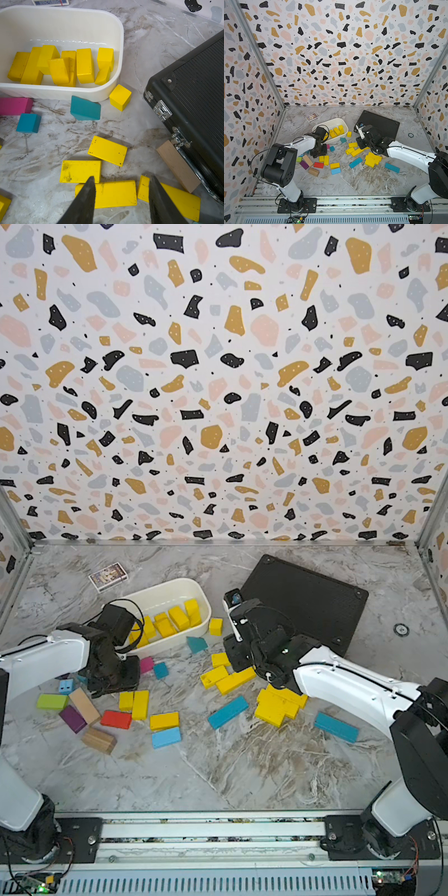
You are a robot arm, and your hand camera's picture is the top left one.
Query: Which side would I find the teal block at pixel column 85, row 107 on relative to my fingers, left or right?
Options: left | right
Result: left
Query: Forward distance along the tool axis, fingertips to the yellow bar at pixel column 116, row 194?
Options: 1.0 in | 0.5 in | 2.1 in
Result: 2.1 in
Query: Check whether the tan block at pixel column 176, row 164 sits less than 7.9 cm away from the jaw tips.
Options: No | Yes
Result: No
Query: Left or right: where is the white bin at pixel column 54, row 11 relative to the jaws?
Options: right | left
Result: left
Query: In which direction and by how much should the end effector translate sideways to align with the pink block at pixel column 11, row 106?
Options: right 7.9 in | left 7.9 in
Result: left 7.9 in
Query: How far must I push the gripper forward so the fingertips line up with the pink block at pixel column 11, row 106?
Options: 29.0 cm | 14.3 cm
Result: 14.3 cm
